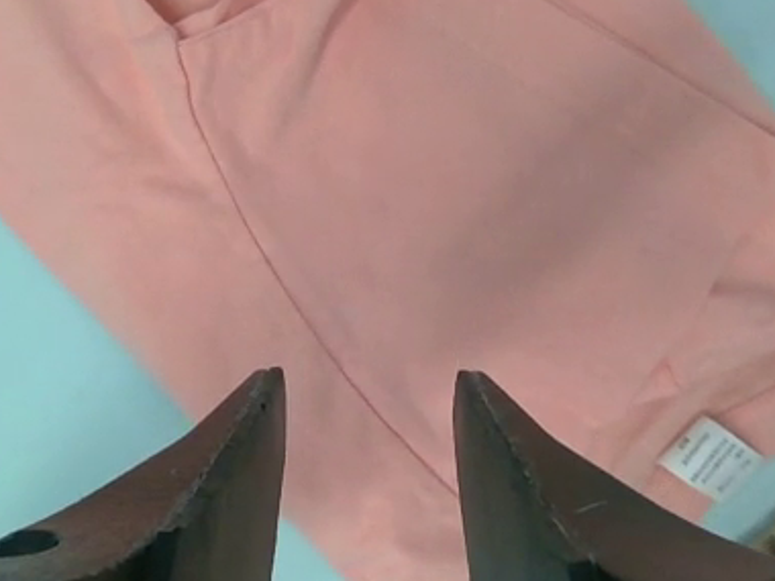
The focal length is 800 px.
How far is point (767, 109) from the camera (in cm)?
28.2
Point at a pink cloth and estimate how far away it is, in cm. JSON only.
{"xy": [372, 131], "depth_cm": 28.4}
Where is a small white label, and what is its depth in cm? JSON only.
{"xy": [712, 459], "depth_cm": 30.2}
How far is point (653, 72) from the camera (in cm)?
28.0
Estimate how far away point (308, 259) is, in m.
0.29
